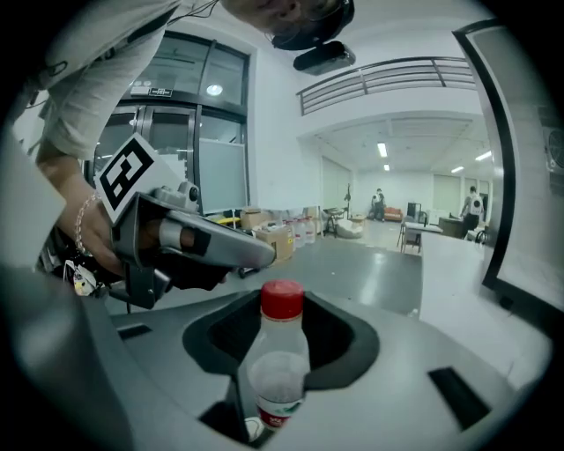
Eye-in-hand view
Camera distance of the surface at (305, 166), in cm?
The camera is 321 centimeters from the surface at (305, 166).
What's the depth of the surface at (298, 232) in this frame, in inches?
Depth: 95 inches.
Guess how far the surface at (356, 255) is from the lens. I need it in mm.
About 1974 millimeters.
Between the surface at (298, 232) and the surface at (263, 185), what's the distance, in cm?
Estimated: 107 centimeters.
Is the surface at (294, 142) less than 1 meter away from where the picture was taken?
no
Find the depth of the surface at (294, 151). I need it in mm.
I'd say 2835 millimeters.
